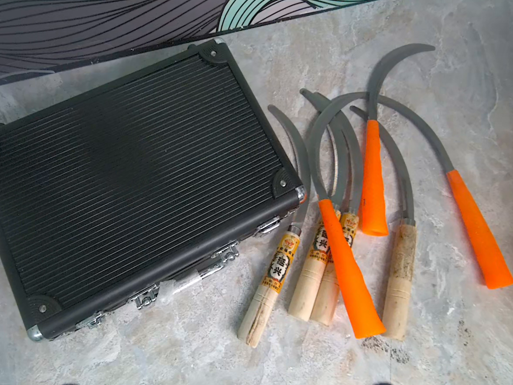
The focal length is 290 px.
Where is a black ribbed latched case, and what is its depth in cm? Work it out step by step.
Position in the image: (121, 183)
Opposite edges: (91, 90), (172, 276)
Span in pixels = √((172 − 91)² + (276 − 90)²) = 203 px
True span ≈ 20.5 cm
Depth = focal length × true span / span in pixels = 290 × 20.5 / 203 = 29.3 cm
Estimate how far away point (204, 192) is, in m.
0.299
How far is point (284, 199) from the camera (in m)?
0.301
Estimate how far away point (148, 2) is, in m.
0.367
